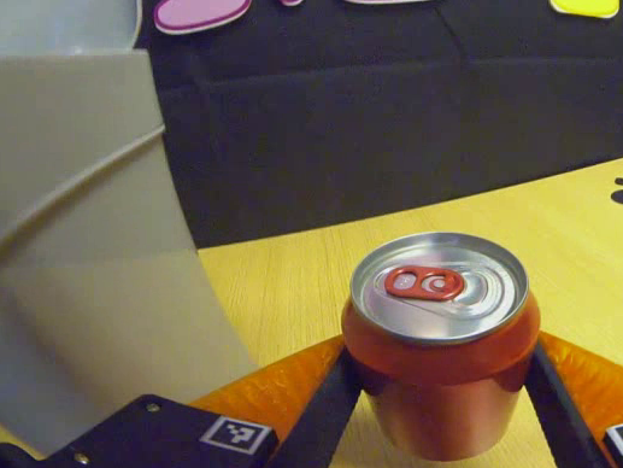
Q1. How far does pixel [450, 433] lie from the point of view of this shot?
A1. 11.9 centimeters

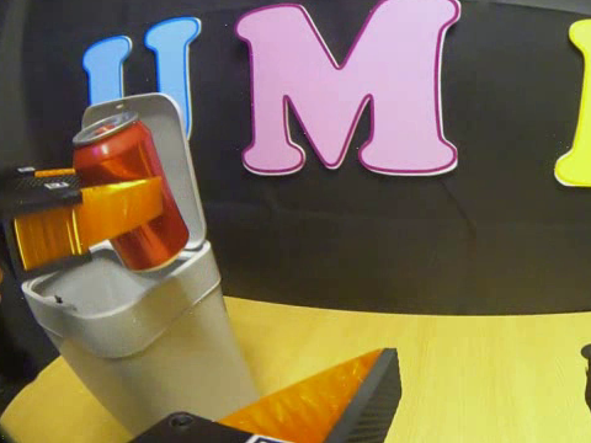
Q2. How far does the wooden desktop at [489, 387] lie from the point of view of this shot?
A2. 47.7 centimeters

